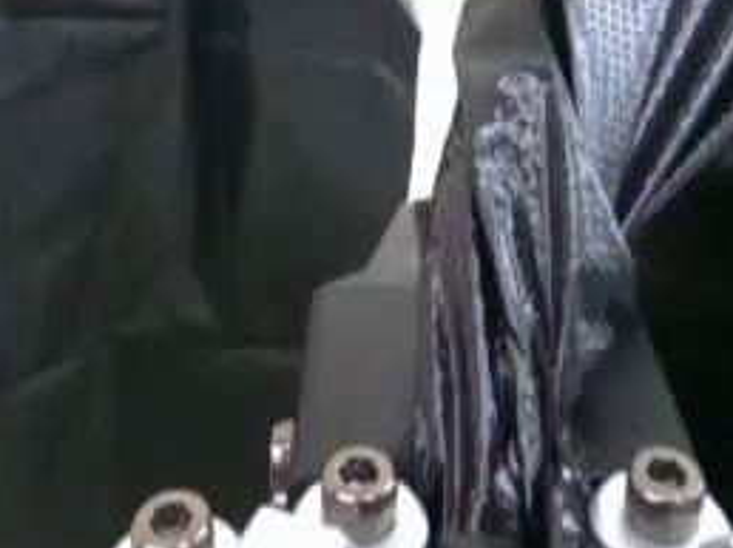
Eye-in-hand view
**Question:** What distance separates pixel <72, 61> from the camera? No need to be exact.
**Answer:** About 37 centimetres.

**Question:** What distance separates pixel <117, 46> from the camera? No need to be exact.
**Answer:** About 39 centimetres.

**Question:** What distance separates pixel <214, 203> from the camera? No need to be exact.
**Answer:** About 44 centimetres.

**Question:** What distance separates pixel <44, 291> from the camera? No need to be exact.
**Answer:** About 40 centimetres.

**Question:** What distance separates pixel <720, 95> from the camera? No need to be exact.
**Answer:** About 13 centimetres.

**Question:** What distance separates pixel <180, 220> from the camera? No need to be exact.
**Answer:** About 43 centimetres.

